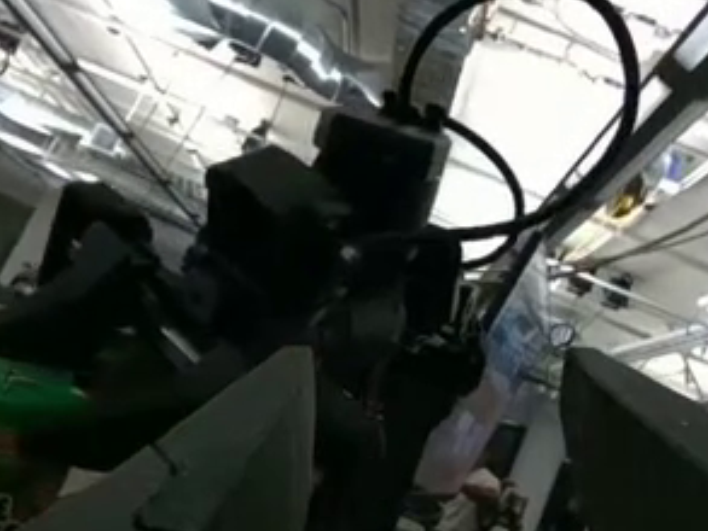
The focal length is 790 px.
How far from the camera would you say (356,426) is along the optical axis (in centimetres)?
26.7

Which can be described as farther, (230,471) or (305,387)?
(305,387)

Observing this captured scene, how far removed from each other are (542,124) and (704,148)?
2.523 feet

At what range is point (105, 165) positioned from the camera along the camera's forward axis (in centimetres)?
568.6

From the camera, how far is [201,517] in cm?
6.2

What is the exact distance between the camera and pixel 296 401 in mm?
89

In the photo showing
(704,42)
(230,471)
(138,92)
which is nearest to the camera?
(230,471)

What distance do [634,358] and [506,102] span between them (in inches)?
103.46

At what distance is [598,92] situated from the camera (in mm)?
3496

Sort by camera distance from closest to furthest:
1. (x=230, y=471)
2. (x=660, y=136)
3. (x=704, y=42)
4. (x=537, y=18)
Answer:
(x=230, y=471)
(x=704, y=42)
(x=660, y=136)
(x=537, y=18)

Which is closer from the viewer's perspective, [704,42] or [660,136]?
[704,42]

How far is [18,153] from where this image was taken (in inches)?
215.35

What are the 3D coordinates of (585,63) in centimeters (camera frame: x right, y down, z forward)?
(99.6, -86.6, 331.1)

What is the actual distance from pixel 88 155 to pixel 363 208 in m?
5.661

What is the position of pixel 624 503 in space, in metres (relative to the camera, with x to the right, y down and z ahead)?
(0.030, 0.026, 0.085)

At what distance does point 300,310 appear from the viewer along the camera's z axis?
318mm

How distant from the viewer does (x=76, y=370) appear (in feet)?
0.963

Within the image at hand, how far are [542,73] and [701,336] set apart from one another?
2.502 metres

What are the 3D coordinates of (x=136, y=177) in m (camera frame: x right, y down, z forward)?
(-1.590, -0.649, 5.750)

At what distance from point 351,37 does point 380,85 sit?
1.031ft

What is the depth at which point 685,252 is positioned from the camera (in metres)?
4.741

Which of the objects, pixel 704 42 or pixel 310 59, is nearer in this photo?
pixel 704 42

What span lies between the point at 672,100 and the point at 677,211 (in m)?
2.222
